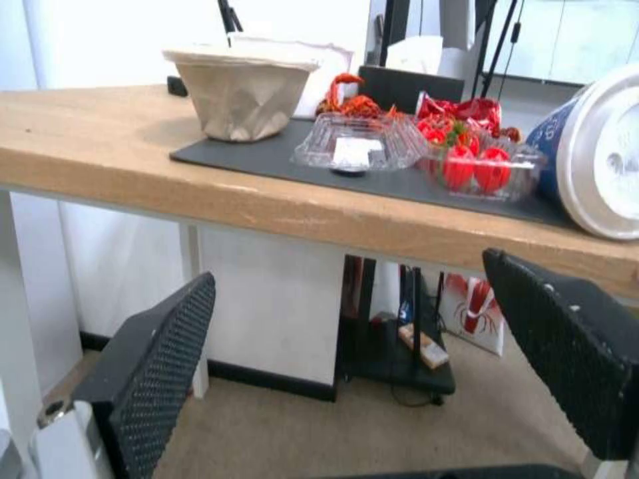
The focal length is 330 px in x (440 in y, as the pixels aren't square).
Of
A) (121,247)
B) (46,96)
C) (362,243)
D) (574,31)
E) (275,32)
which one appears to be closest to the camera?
(362,243)

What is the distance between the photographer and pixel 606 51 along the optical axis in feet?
7.133

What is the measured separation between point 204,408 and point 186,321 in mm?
1039

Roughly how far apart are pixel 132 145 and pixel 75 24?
80.5 centimetres

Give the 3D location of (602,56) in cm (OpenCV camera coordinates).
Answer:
(192.3, -97.5, 218.8)

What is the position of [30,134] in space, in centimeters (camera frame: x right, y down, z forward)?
(-25.4, -7.5, 28.3)

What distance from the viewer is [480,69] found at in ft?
7.362

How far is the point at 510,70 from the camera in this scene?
2.278 meters

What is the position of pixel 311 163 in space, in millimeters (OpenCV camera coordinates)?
(-6, -49, 253)

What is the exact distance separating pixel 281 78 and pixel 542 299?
0.281m

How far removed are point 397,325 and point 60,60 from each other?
1.264m

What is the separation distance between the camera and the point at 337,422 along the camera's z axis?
1029 mm

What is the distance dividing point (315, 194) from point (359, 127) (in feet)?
0.668

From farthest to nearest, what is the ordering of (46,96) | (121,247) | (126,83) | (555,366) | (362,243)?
(121,247), (126,83), (46,96), (362,243), (555,366)

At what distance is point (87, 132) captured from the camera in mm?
312

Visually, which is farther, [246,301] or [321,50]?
[246,301]

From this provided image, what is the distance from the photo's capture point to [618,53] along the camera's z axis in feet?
7.126

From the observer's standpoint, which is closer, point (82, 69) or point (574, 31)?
point (82, 69)

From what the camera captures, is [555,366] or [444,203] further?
[444,203]

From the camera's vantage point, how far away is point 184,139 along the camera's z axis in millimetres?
333

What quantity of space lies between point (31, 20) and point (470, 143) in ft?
3.636

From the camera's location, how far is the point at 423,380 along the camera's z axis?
1103 mm

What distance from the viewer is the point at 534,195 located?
0.923 feet
